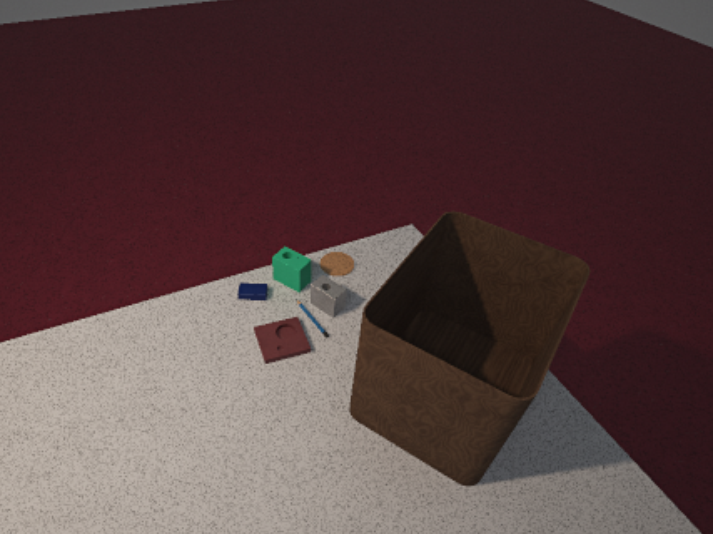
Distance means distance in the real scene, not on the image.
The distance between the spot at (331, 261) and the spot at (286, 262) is 15.1 centimeters.
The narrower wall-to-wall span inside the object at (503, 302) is 25.9 centimeters.
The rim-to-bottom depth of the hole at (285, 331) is 0.9 centimeters.
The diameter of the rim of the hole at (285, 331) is 4.4 centimeters.
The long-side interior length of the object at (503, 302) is 33.1 centimeters.
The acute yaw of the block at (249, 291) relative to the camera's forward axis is 85°.
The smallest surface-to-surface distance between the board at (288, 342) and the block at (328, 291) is 5.8 centimeters.
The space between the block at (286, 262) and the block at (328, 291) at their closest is 4.0 centimeters.
